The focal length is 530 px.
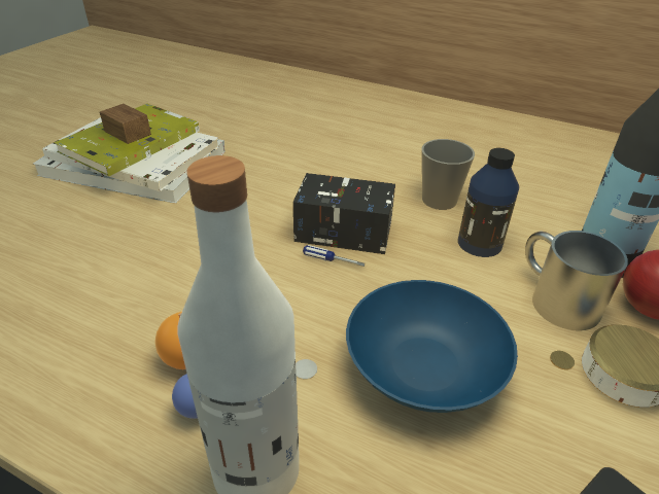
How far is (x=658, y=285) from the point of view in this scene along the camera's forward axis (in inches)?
22.55

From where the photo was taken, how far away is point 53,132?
0.956 meters

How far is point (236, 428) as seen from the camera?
36.0cm

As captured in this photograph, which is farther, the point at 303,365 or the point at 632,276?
the point at 632,276

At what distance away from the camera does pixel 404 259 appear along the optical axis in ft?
2.268

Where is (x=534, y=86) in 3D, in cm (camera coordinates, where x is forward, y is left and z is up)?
(101.7, -39.7, 31.0)

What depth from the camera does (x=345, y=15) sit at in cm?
111.1

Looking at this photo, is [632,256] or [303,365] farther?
[632,256]

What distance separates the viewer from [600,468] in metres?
0.469

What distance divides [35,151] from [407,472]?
2.629ft

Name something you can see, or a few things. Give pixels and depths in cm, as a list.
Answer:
- block (126, 122): 79.0 cm
- mug (571, 286): 56.6 cm
- screwdriver (326, 255): 67.8 cm

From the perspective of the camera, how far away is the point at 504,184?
0.637 metres

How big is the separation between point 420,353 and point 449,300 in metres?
0.071

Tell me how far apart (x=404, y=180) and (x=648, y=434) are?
0.487 metres

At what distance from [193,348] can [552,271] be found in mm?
420

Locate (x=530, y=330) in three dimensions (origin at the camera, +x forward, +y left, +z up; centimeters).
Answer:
(59.7, -22.9, -9.5)

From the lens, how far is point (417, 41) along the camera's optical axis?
1072 mm
